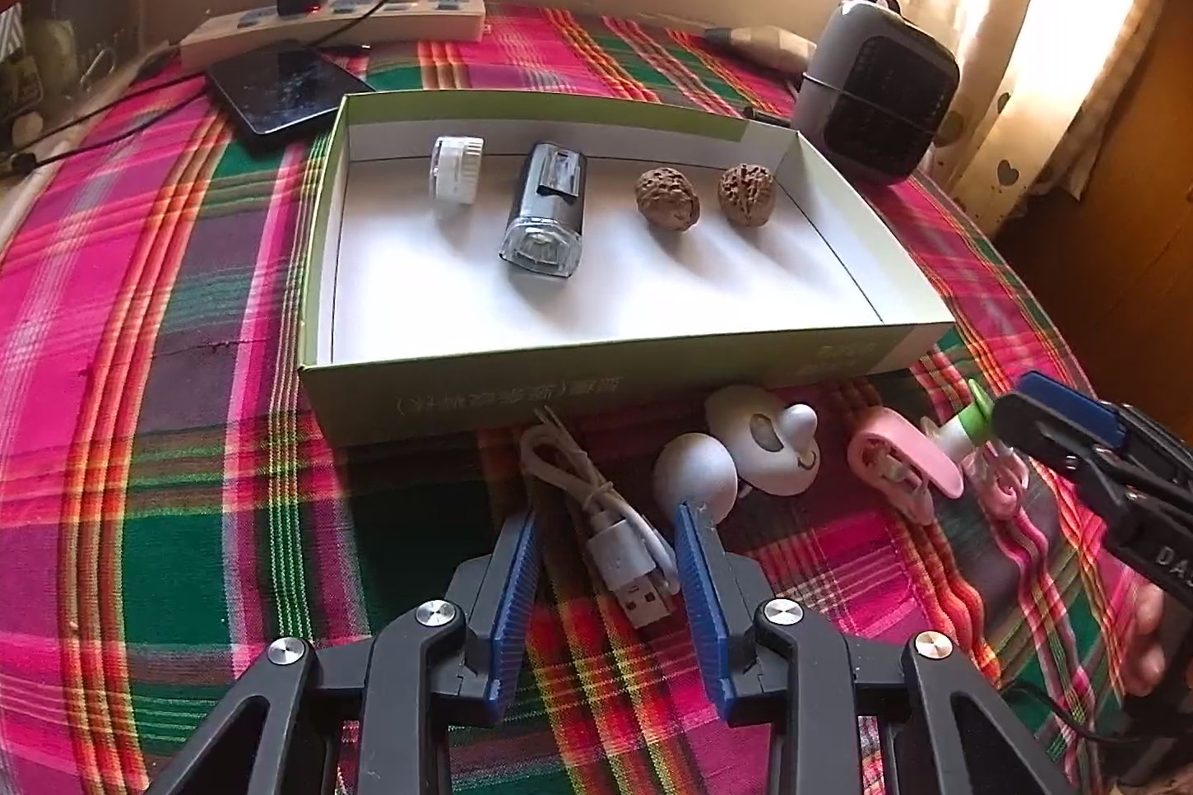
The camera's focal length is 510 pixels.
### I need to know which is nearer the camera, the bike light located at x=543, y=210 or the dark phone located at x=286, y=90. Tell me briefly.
The bike light, by the look of it.

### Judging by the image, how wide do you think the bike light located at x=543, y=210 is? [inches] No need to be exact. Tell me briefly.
About 1 inch across.

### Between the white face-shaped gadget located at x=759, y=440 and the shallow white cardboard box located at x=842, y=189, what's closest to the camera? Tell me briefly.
The white face-shaped gadget is nearer.

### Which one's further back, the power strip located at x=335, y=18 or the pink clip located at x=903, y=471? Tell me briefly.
The power strip, it's more distant.

